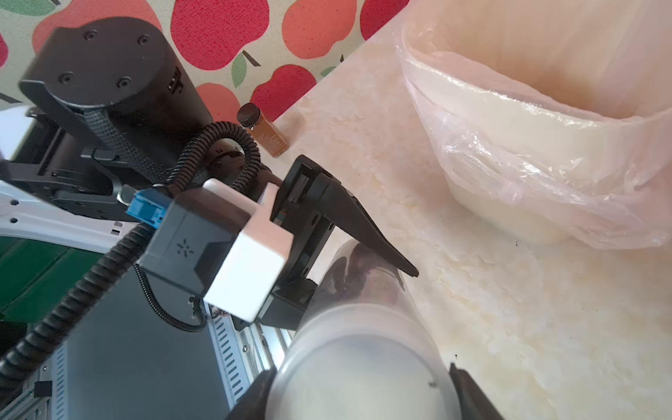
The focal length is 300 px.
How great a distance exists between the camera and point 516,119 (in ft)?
0.631

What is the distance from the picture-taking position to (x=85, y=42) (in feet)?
0.467

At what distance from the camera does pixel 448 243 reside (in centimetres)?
43.0

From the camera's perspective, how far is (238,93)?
0.692 m

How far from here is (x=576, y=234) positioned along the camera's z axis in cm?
23.0

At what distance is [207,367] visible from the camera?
1.714ft

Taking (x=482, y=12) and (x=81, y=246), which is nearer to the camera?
(x=482, y=12)

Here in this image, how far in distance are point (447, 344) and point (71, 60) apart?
0.418 meters

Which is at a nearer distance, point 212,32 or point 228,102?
point 212,32

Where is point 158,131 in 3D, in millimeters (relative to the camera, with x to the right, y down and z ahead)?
(-80, -33, 145)

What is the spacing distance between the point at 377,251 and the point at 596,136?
14.3 centimetres

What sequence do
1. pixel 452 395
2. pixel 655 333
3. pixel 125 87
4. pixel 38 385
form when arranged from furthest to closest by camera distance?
pixel 38 385 → pixel 655 333 → pixel 125 87 → pixel 452 395

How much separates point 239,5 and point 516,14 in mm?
496

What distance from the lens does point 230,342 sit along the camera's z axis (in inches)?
20.54

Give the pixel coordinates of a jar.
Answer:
[360,400]

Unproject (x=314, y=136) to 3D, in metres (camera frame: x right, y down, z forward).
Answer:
(-0.040, -0.140, 0.631)

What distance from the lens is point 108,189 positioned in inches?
7.76

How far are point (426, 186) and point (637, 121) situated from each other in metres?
0.328
